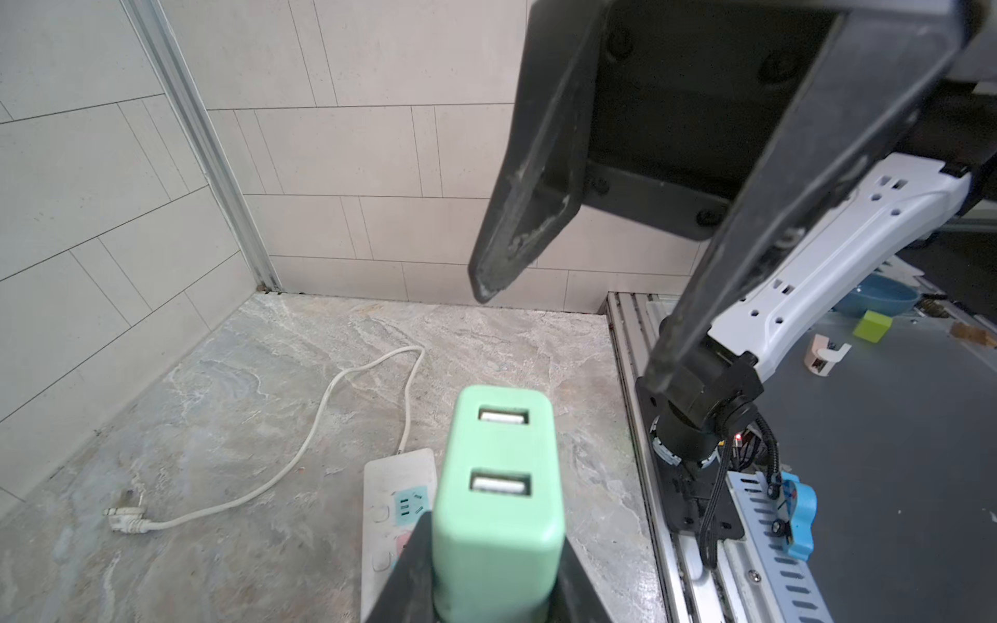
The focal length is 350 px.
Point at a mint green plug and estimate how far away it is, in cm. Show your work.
Position in the image: (500, 502)
Edge pixels: (434, 504), (563, 504)
Size in the image = 563 - 434 = 129 px
Physical size ≈ 2.5 cm
Depth = focal length * physical size / size in the image = 350 * 2.5 / 129 = 6.8 cm
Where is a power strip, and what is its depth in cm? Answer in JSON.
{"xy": [400, 478], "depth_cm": 37.3}
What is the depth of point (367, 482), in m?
0.372
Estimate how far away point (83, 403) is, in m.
0.468
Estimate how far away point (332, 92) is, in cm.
53.6
